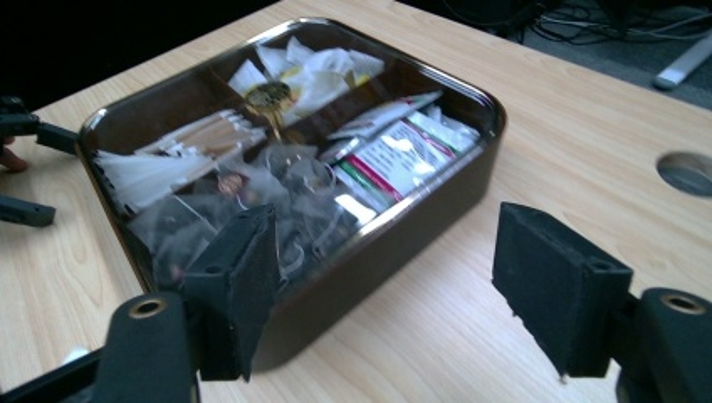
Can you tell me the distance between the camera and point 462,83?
271 millimetres

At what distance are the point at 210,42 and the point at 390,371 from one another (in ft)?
1.568

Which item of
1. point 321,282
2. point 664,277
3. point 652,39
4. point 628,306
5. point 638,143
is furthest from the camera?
point 652,39

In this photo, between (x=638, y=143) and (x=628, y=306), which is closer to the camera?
(x=628, y=306)

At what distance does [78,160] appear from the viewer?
36.3 cm

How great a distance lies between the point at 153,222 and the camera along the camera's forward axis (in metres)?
0.226

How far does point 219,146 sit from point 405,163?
0.139 metres

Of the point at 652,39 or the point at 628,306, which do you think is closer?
the point at 628,306

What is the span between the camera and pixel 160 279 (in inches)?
7.98

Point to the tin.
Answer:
[395, 230]

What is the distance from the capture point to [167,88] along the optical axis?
12.73 inches

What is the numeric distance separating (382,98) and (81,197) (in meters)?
0.287

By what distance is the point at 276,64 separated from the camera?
0.351m

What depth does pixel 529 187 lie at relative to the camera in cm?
28.6

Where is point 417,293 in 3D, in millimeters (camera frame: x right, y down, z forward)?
(41, 60, 240)

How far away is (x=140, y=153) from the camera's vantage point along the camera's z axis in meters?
0.299

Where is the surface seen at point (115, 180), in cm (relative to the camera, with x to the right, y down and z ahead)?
(-17.2, -1.5, 26.0)

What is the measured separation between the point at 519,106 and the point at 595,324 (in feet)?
1.060
